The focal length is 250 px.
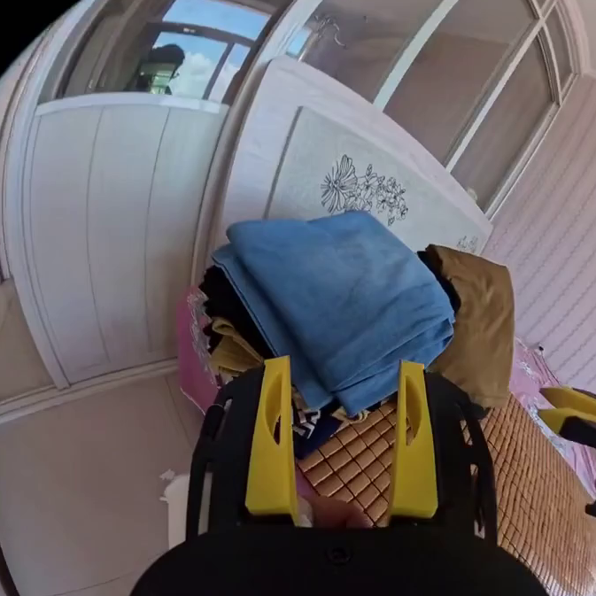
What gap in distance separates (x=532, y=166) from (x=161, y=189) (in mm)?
2504

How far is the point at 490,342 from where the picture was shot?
44.0cm

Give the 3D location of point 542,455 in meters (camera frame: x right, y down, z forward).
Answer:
(0.850, 0.510, 0.462)

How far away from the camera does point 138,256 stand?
73.8 cm

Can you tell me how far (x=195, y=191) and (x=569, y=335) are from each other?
2.51 metres

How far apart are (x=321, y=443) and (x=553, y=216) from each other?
2362 millimetres

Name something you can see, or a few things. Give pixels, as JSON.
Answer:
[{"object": "blue jeans", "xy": [346, 296]}, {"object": "pale floor", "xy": [81, 455]}]

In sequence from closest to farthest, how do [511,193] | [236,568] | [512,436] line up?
1. [236,568]
2. [512,436]
3. [511,193]

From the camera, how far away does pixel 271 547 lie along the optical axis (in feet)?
0.12

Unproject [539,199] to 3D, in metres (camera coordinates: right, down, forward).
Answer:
(1.850, -0.961, 1.354)

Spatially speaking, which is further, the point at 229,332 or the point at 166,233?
the point at 166,233

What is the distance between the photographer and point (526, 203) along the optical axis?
145.4 centimetres

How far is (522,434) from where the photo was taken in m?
0.52

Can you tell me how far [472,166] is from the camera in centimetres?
129.5

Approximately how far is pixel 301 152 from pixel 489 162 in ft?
5.33

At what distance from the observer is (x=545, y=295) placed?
136.9cm

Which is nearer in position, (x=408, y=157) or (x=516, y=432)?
(x=516, y=432)

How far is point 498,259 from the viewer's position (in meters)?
1.69
